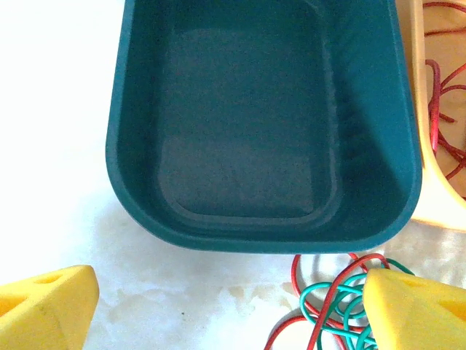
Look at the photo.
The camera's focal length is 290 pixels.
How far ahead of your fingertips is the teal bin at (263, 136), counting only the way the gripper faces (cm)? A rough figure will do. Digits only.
14
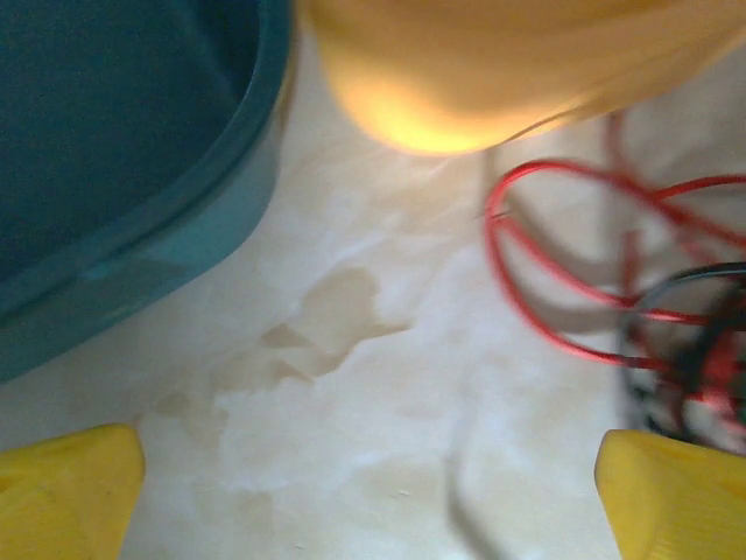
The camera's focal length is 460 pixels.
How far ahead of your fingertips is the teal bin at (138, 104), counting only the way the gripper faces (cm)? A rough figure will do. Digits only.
9
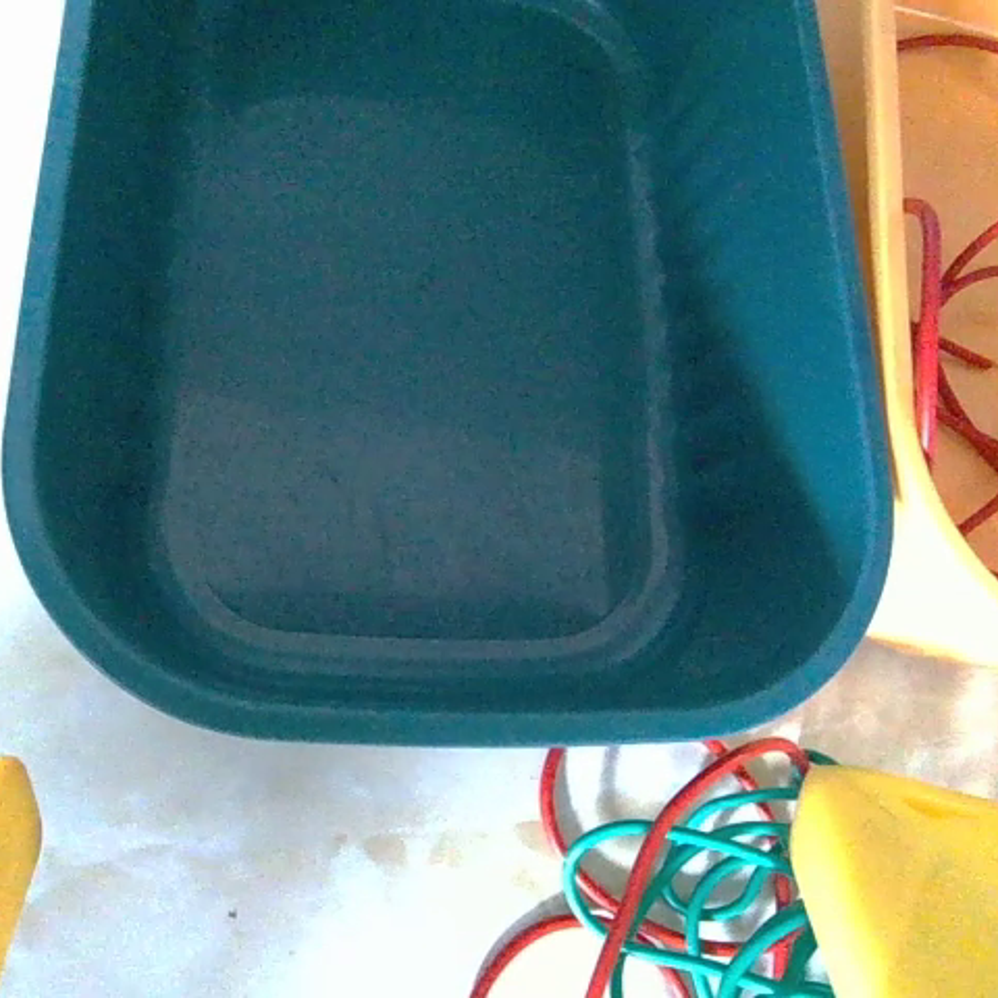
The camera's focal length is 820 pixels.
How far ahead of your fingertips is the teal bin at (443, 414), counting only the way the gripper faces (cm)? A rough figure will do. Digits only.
14
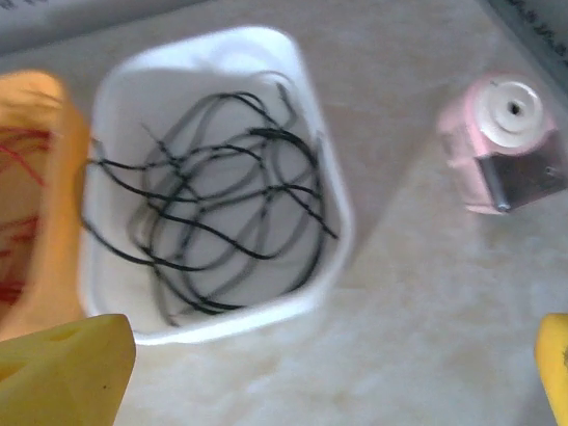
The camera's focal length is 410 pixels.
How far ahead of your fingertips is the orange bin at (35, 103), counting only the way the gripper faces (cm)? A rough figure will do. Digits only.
29
